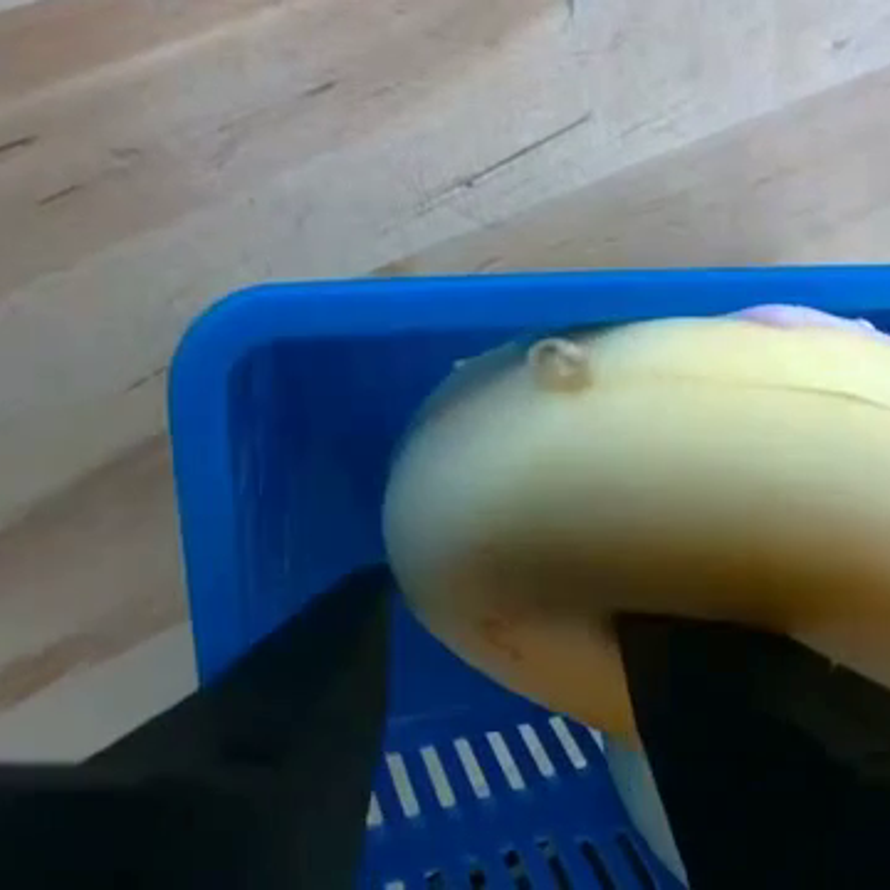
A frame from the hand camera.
L/R of the blue basket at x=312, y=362 w.r.t. gripper ... left
the pale yellow bun position wrt fingertips ... 0.020 meters to the right / 0.028 meters up / 0.029 meters back
gripper-frame up/down to the blue basket ... 0.027 meters up
